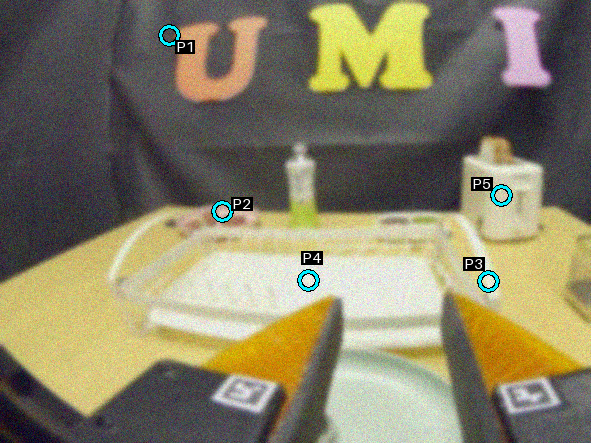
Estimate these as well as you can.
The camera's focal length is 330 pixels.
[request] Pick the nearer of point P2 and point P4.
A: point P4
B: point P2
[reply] A
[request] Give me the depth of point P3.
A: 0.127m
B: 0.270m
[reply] B
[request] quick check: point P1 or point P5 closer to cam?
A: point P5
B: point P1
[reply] A
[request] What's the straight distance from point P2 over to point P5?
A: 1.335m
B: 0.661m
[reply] B
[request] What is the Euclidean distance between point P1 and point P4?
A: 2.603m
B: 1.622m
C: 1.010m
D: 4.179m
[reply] C
